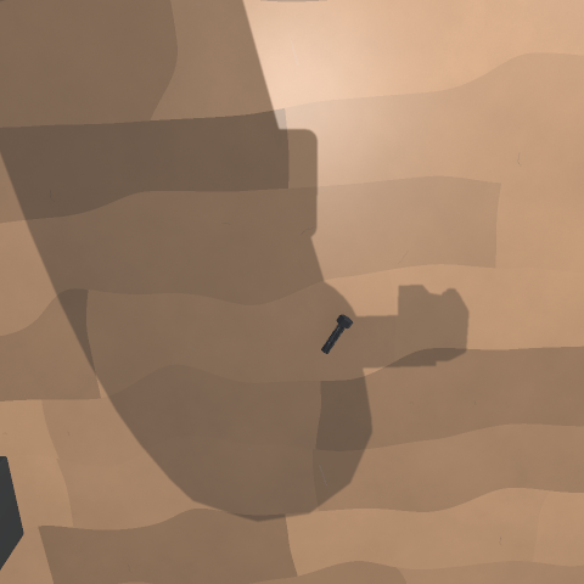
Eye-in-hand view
gripper-frame offset to the surface at column 577, row 12, in cm? 16.4 right / 12.4 up / 26.3 forward
How far must you still advance to be level with the bolt, in cm? Digits only. 25.4
To point my fingers straight at the surface at column 180, row 524, up or down in my image? down
What's the sideways correction so the jaws line up with the bolt, in cm? 2.8 right
Tell me the sideways offset of the surface at column 15, row 269 relative to the end effector. Report lengths in cm. 18.5 left
